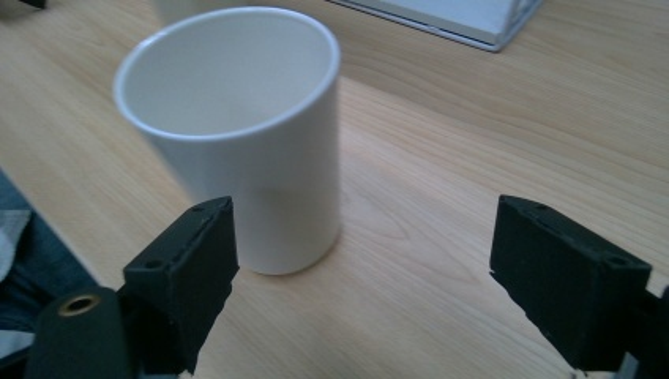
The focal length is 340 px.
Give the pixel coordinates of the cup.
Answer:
(239, 133)

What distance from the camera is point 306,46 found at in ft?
0.43

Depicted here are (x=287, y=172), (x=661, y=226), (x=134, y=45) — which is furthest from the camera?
(x=134, y=45)

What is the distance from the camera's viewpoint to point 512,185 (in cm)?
20.2

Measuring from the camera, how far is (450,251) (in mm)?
179

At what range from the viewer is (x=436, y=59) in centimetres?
28.0

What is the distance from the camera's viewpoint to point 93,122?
0.834ft

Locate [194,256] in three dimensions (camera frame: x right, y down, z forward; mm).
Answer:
(-28, 13, 68)

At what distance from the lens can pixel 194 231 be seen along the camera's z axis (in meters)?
0.07

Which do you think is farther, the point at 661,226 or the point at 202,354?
the point at 661,226

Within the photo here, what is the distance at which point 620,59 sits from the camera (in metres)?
0.27

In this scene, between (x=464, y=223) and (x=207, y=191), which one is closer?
(x=207, y=191)

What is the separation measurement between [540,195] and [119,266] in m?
0.24

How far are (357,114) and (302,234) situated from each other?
0.12 meters

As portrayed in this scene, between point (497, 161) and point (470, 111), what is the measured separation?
0.05 metres

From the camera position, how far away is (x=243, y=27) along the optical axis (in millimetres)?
135

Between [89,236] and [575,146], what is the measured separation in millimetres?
301

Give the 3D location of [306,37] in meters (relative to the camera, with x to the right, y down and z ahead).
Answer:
(-0.010, -0.057, 0.128)
